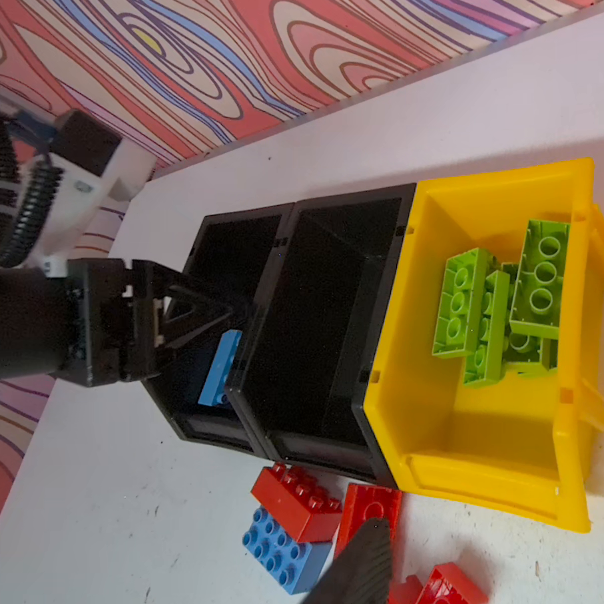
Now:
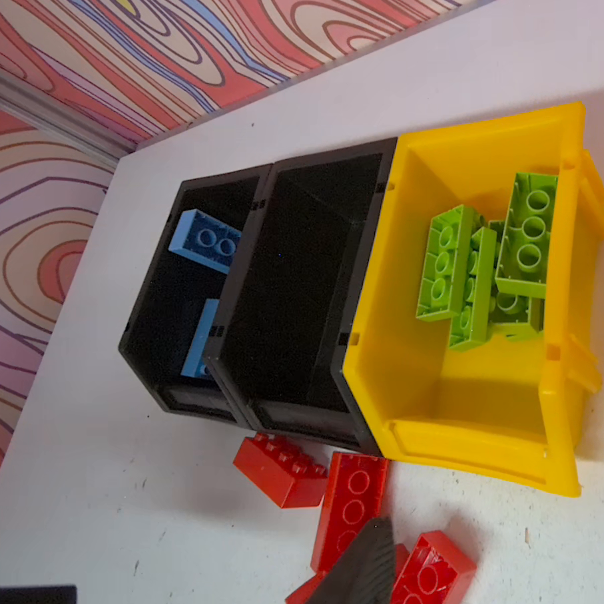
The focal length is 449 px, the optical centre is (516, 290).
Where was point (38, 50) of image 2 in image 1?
[66, 85]
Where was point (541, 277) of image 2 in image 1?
[553, 320]
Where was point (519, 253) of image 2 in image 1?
[532, 296]
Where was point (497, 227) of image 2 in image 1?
[510, 270]
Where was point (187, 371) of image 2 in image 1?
[204, 399]
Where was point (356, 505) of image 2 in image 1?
hidden
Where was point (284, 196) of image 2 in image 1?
[304, 234]
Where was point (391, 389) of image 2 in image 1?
[407, 423]
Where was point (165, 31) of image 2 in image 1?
[189, 69]
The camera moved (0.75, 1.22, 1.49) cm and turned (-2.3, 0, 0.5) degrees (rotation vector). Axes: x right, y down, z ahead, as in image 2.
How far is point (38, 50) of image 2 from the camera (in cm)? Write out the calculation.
In image 1: (66, 85)
Lens distortion: small, but non-square pixels can throw off triangulation
Estimated depth ~ 55.9 cm
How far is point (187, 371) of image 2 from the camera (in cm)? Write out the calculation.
In image 1: (204, 399)
Lens distortion: small, but non-square pixels can throw off triangulation
Estimated depth ~ 37.7 cm
